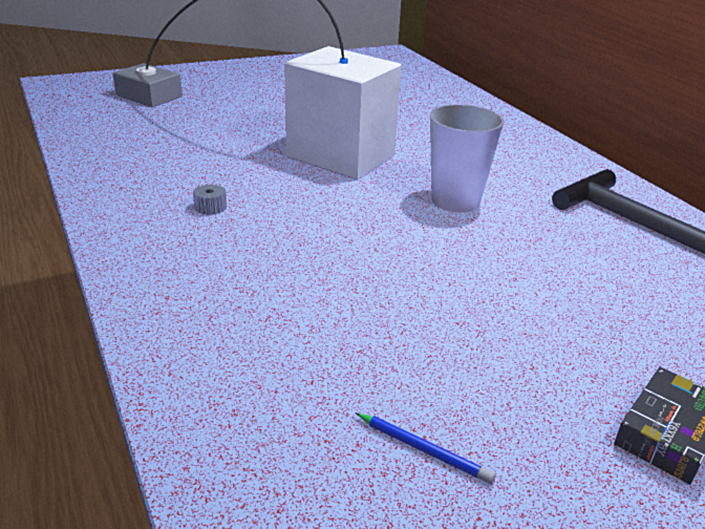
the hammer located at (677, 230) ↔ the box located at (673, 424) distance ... 35 centimetres.
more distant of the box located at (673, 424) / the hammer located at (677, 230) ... The hammer.
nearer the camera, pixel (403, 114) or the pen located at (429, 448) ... The pen located at (429, 448).
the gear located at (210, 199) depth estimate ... 81 centimetres.
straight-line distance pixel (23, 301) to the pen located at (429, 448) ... 145 centimetres.
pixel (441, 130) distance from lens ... 80 centimetres.
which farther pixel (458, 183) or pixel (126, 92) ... Pixel (126, 92).
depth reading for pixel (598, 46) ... 106 centimetres.
